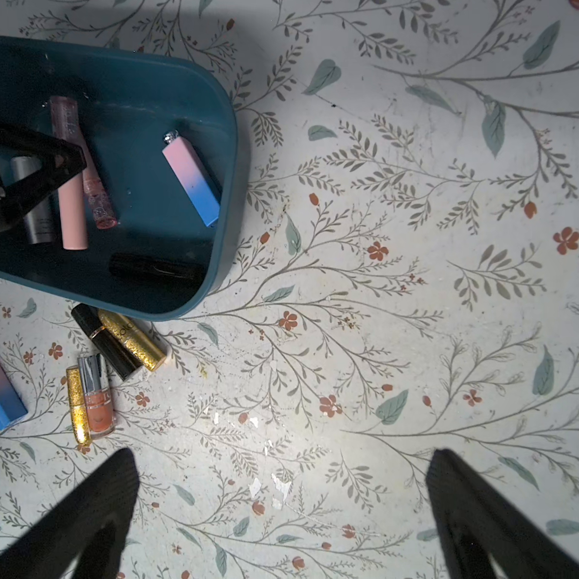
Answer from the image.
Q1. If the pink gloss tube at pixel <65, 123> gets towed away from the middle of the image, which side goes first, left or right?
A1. Left

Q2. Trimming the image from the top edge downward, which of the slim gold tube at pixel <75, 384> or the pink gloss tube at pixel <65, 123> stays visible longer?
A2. The slim gold tube

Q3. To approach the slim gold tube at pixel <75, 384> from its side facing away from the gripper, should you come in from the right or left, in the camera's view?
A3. Left

